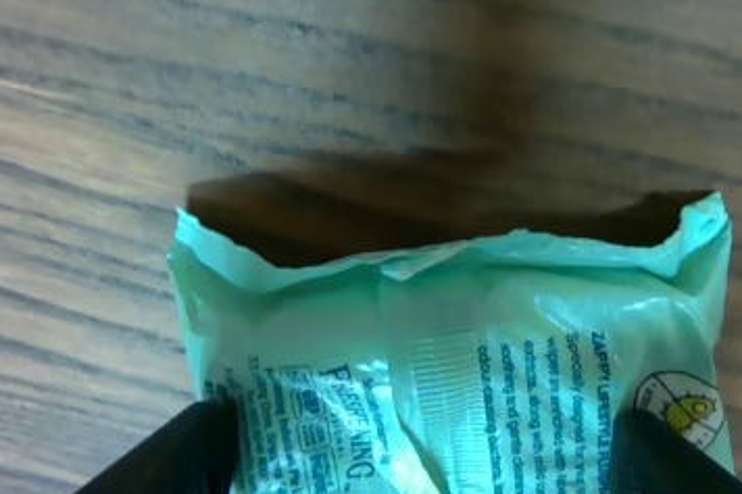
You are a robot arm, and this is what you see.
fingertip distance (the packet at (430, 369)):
1.4 centimetres
